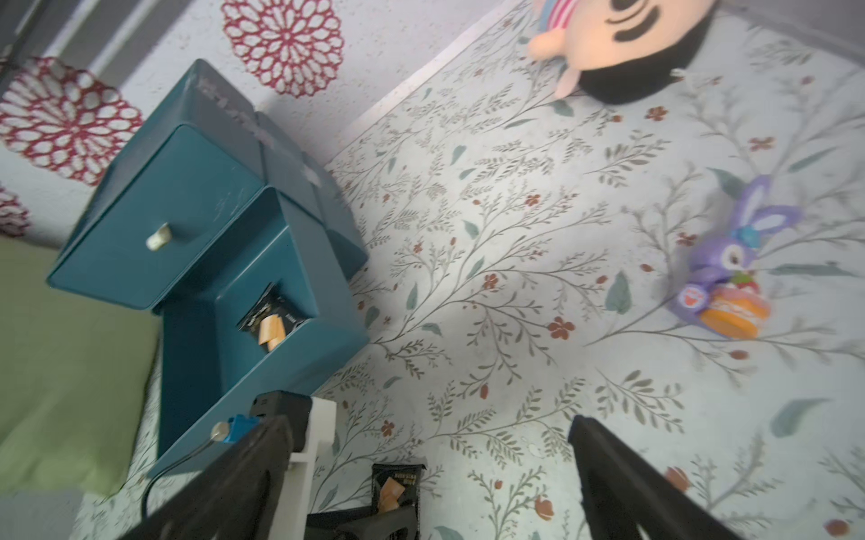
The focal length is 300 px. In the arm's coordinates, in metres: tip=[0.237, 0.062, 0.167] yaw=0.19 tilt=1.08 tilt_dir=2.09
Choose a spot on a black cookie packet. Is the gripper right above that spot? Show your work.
Black cookie packet: at (271, 304)
Where the gripper would land: (551, 446)
Gap right in the picture ≈ -0.231 m
Gap up in the picture ≈ 0.115 m
Picture right, in the arm's axes = (cos(yaw), sin(yaw)) = (cos(0.19), sin(0.19)) = (0.982, 0.189)
Picture up, in the arm's axes = (-sin(yaw), cos(yaw)) = (-0.189, 0.982)
Move = gap right × picture right + gap up × picture up = -0.231 × (0.982, 0.189) + 0.115 × (-0.189, 0.982) = (-0.249, 0.069) m
New position = tip + move = (0.237, 0.062) + (-0.249, 0.069) = (-0.012, 0.131) m
Distance to move = √((-0.249)² + 0.069²) = 0.258 m
Lined up (within 0.02 m)? 0.258 ≥ 0.02, so no
